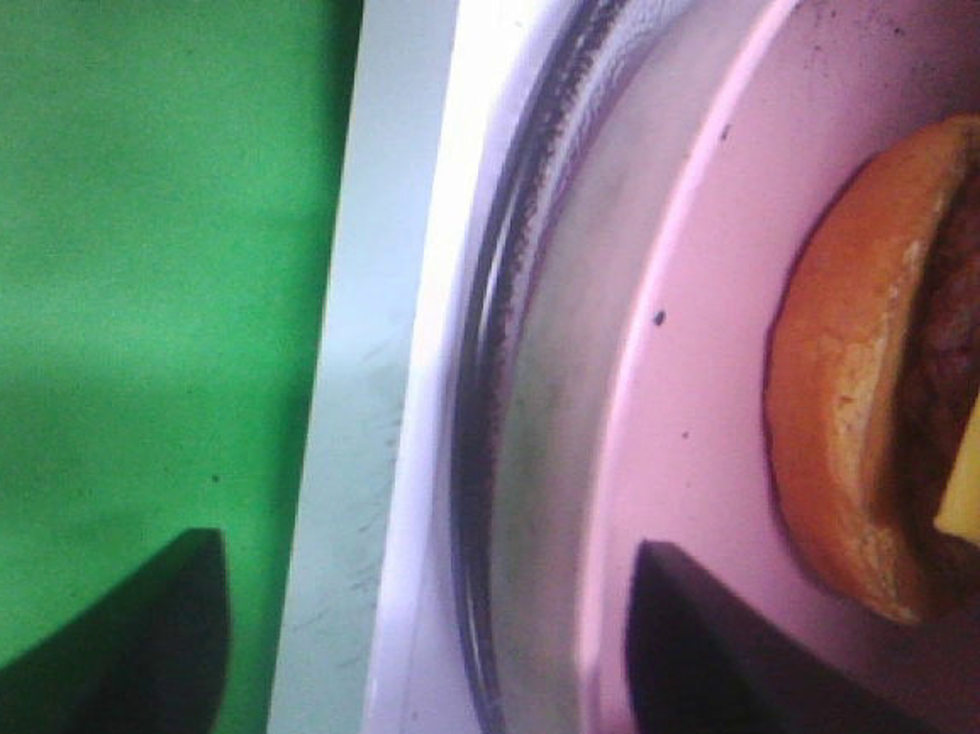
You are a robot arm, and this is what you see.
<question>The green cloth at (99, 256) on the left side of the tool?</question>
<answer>yes</answer>
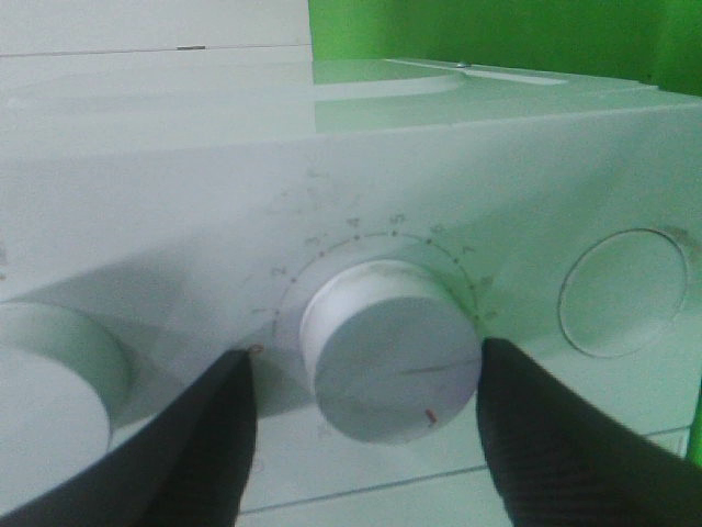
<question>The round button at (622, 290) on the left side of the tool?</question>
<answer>no</answer>
